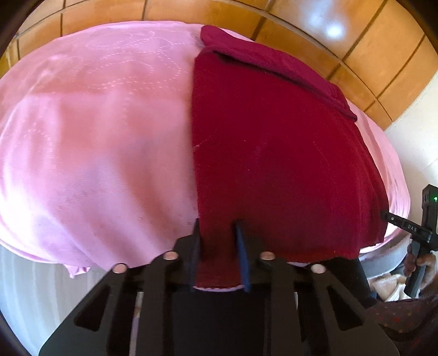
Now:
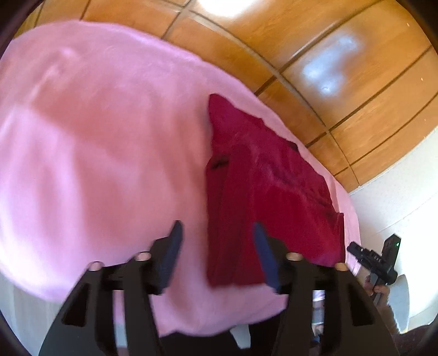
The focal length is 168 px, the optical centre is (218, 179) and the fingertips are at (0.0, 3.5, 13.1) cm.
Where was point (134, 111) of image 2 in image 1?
[116, 67]
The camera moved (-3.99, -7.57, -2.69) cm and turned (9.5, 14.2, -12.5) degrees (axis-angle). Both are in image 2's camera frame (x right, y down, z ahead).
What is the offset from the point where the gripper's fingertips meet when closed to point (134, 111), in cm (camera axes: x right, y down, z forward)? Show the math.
Same point in image 1: (116, 67)
Lens distortion: too large to triangulate
Estimated depth ≈ 17.4 cm
Right of the camera ≈ -10.3 cm
Down from the camera ≈ -8.2 cm
Offset = (right, down, depth) − fingertips = (-10.3, -8.2, 17.4) − (0.0, 3.5, 13.1) = (-10.3, -11.7, 4.3) cm
Between the fingers? no
